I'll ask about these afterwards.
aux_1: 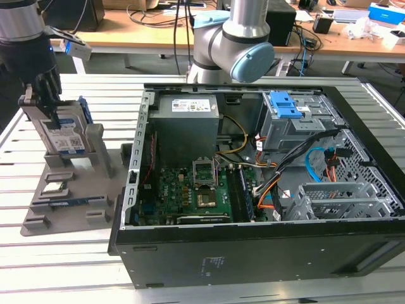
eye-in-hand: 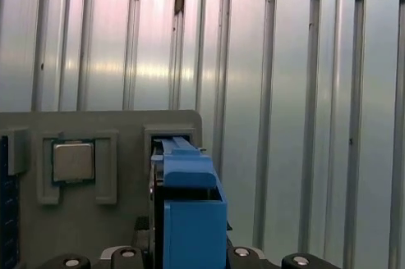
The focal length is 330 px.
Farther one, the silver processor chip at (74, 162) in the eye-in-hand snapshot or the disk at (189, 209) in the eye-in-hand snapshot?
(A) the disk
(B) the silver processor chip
B
